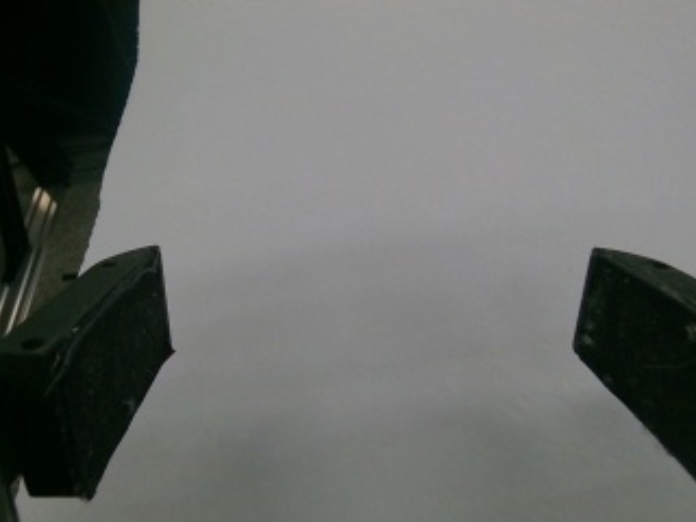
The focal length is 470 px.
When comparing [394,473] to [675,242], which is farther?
[675,242]

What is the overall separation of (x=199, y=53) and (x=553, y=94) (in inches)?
7.51

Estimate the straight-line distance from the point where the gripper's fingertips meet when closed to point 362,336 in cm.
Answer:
4.1

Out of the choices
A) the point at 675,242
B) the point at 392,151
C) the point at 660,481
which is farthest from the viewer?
the point at 392,151

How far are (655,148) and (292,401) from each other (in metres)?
0.164

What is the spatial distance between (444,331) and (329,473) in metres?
0.054

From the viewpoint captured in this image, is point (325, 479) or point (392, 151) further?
point (392, 151)

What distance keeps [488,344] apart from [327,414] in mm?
53

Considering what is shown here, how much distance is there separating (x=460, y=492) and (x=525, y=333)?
5.1 cm

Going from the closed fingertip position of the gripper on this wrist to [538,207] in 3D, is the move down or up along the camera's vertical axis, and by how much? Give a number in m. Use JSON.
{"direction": "up", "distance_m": 0.027}

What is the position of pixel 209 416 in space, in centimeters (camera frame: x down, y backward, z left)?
(4.7, -14.1, 4.2)

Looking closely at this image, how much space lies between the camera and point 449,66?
9.20 inches

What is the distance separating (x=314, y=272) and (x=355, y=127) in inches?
3.18

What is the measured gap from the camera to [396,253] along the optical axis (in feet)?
0.555

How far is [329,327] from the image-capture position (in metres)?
0.154

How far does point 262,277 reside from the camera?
0.556 ft

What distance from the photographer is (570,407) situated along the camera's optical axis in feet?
0.429

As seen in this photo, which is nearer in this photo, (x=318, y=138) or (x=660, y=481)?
(x=660, y=481)

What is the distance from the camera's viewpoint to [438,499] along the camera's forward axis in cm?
12.1

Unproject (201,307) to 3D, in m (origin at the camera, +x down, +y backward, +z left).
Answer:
(0.017, -0.165, 0.052)

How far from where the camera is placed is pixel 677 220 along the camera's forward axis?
0.537 ft

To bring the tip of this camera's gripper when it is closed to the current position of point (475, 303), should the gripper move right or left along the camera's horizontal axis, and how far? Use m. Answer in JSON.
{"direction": "right", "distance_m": 0.037}

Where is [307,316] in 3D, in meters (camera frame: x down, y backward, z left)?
(0.019, -0.158, 0.014)

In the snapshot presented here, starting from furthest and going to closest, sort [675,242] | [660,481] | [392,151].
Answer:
[392,151], [675,242], [660,481]

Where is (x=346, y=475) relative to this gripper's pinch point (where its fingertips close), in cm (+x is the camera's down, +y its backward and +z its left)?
(5.0, -1.3, 0.4)

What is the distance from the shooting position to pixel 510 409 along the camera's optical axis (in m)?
0.132

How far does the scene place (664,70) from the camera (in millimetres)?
212
